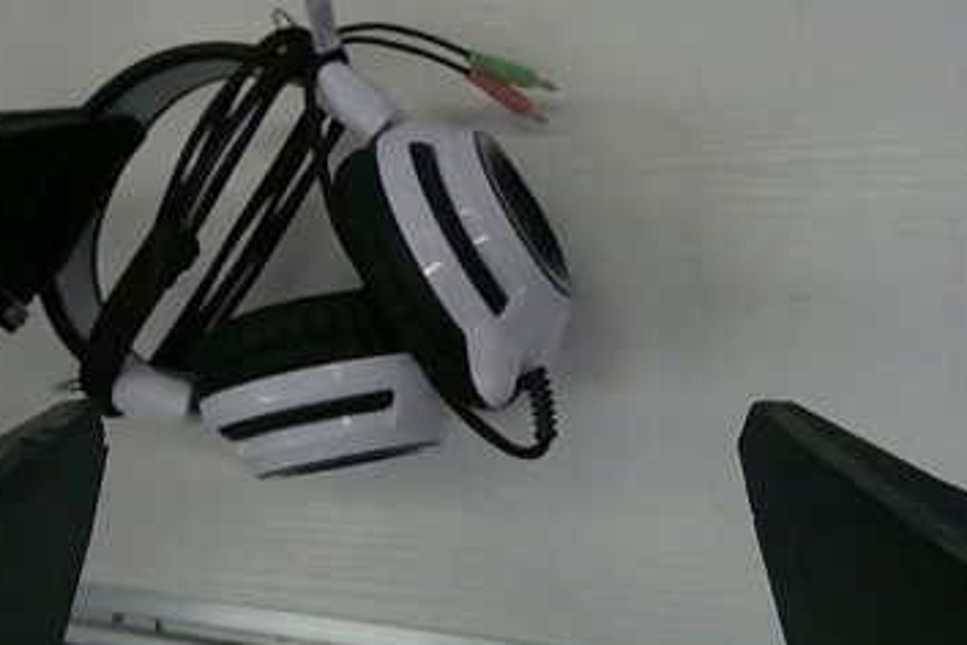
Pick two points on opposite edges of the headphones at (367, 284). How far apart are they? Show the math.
Real size ≈ 13.2 cm
Opposite edges: (224, 435), (499, 147)
Size in the image = √((499 − 224)² + (435 − 147)²) = 398 px
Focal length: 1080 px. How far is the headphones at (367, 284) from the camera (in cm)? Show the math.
Distance from the camera = focal length × real size ÷ size in the image = 1080 × 13.2 ÷ 398 = 35.8 cm
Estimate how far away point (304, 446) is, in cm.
34.5
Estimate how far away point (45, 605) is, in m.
0.126
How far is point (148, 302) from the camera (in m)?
0.384
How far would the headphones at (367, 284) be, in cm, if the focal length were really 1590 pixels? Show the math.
Distance from the camera = focal length × real size ÷ size in the image = 1590 × 13.2 ÷ 398 = 52.7 cm
